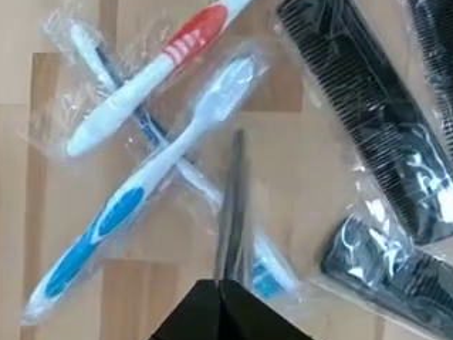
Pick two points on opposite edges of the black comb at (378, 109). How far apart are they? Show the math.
Actual size: about 2.9 cm
Edge pixels: (347, 128), (408, 92)
Size in the image = sqrt((408 - 347)^2 + (128 - 92)^2) = 71 px
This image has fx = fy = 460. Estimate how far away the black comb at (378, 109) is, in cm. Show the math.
Depth = focal length * actual size / size in the image = 460 * 2.9 / 71 = 18.8 cm
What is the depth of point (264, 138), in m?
0.210
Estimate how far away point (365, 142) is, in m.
0.202
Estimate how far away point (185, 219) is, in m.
0.219
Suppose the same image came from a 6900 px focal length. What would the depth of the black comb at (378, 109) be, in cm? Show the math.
Depth = focal length * actual size / size in the image = 6900 * 2.9 / 71 = 281.8 cm
